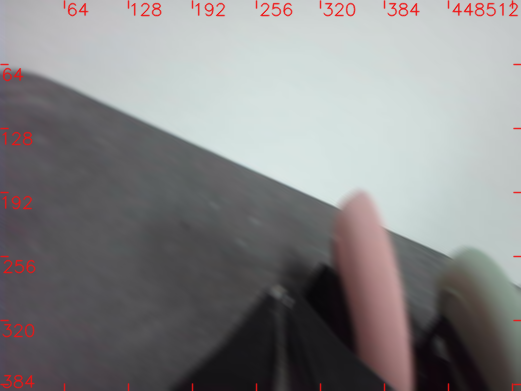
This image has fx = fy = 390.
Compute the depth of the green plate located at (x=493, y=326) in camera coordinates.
It's 325 mm away.

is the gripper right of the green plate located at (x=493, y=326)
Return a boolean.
False

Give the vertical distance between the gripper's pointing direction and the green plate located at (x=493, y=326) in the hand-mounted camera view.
136 mm down relative to the gripper axis.

